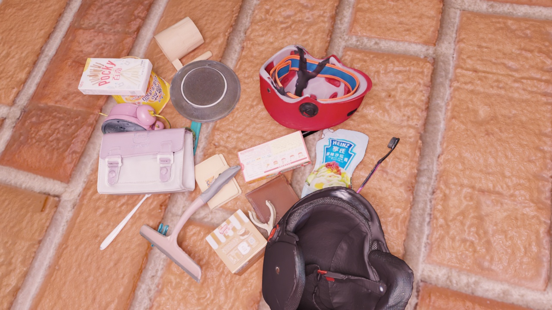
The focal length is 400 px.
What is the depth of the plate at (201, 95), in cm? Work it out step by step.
Opposite edges: (170, 91), (240, 91)
True span ≈ 17.7 cm
Apparent span = 240 - 170 = 70 px
Depth = focal length × true span / apparent span = 400 × 17.7 / 70 = 101.1 cm
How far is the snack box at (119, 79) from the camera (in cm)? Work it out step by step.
Opposite edges: (81, 75), (149, 76)
True span ≈ 15.8 cm
Apparent span = √((149 - 81)² + (76 - 75)²) = 68 px
Depth = focal length × true span / apparent span = 400 × 15.8 / 68 = 92.9 cm
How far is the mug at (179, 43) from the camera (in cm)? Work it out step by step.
Opposite edges: (182, 19), (206, 59)
True span ≈ 12.3 cm
Apparent span = √((206 - 182)² + (59 - 19)²) = 47 px
Depth = focal length × true span / apparent span = 400 × 12.3 / 47 = 104.7 cm
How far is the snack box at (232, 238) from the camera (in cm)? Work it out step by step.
Opposite edges: (222, 223), (255, 262)
True span ≈ 10.7 cm
Apparent span = √((255 - 222)² + (262 - 223)²) = 51 px
Depth = focal length × true span / apparent span = 400 × 10.7 / 51 = 83.9 cm
